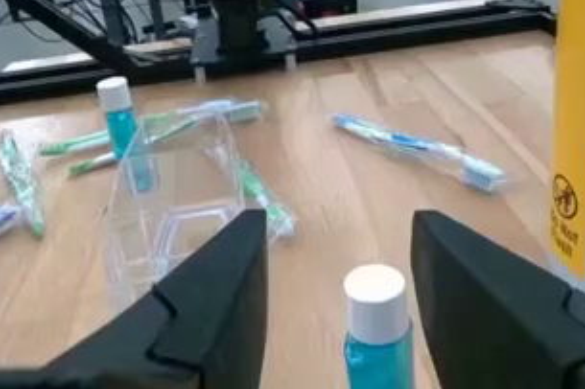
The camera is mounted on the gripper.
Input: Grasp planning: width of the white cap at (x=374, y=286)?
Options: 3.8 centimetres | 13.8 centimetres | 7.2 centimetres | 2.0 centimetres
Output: 2.0 centimetres
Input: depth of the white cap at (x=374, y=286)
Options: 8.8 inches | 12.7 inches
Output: 8.8 inches
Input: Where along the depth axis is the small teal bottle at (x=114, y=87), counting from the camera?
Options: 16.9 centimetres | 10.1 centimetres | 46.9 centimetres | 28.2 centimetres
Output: 46.9 centimetres
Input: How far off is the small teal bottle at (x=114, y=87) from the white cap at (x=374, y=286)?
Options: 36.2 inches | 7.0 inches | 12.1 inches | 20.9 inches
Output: 12.1 inches
